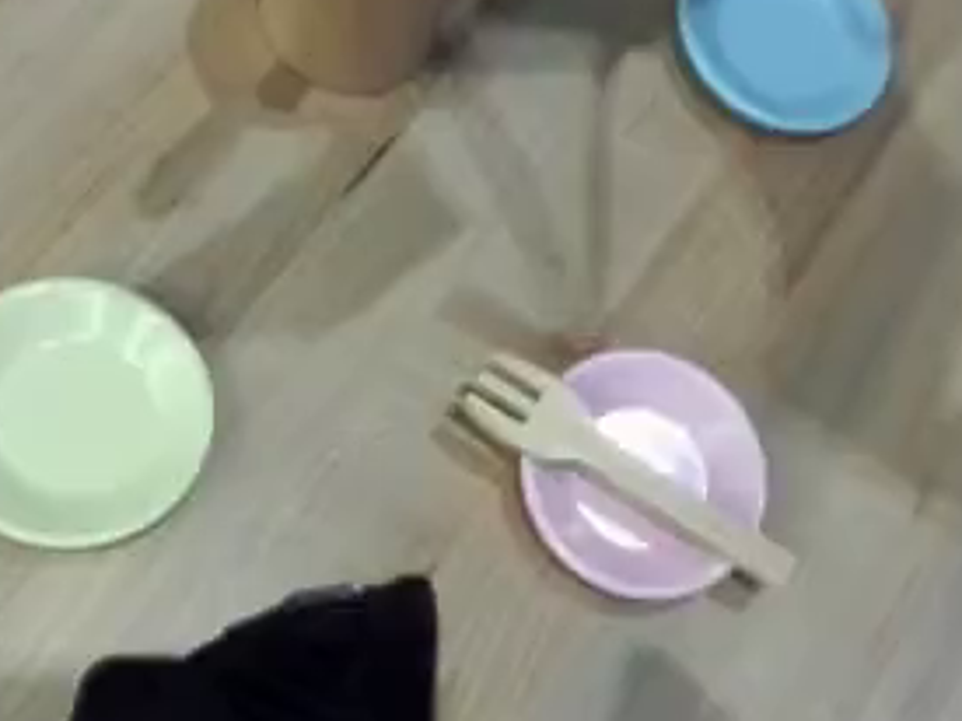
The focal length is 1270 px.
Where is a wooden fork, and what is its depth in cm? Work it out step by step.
Pixel: (526, 411)
Endpoints: (472, 380), (786, 550)
Size in the image = sqrt((786 - 472)^2 + (550 - 380)^2) = 357 px
Actual size: about 10.8 cm
Depth = focal length * actual size / size in the image = 1270 * 10.8 / 357 = 38.4 cm
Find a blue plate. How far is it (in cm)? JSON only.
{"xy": [781, 12], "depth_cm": 44.6}
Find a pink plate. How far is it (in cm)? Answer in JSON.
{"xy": [666, 411], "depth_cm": 40.0}
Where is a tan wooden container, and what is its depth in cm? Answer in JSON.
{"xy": [355, 19], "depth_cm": 37.4}
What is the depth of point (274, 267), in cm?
39.2
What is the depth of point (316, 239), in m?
0.397
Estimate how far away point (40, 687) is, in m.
0.351
